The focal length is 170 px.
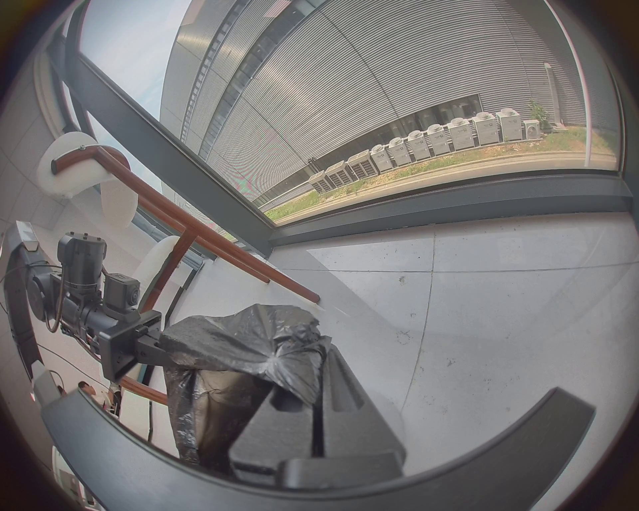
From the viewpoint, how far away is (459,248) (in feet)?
1.074

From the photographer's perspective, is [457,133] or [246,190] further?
[246,190]

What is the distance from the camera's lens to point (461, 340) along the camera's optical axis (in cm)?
23.5

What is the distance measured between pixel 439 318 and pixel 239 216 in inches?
35.51

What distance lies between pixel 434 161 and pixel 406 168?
7.7cm

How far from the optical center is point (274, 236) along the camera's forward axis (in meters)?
0.917

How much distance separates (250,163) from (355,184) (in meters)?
0.408

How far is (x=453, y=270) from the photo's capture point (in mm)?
313

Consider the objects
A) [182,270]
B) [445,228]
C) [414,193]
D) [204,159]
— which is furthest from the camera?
[182,270]

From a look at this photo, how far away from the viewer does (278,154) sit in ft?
1.691

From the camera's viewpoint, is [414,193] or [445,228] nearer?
[445,228]

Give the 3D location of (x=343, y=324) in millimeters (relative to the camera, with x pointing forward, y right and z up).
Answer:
(419, 63, -171)

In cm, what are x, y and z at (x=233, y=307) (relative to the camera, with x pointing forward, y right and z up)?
(86.9, -46.4, -27.9)

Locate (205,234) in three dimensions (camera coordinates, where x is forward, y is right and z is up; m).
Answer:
(0.322, -0.236, 0.047)

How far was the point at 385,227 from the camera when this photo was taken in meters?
0.497

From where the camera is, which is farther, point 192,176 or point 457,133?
point 192,176

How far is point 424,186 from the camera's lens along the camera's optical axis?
1.380 ft

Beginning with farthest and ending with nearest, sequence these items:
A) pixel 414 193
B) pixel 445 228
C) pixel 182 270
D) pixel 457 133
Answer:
pixel 182 270
pixel 414 193
pixel 445 228
pixel 457 133

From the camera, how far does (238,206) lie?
2.678 feet

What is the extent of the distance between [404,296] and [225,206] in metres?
0.847

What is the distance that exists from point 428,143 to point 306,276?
1.811 ft

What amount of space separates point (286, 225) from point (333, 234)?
13.46 inches

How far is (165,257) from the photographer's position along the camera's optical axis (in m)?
0.283
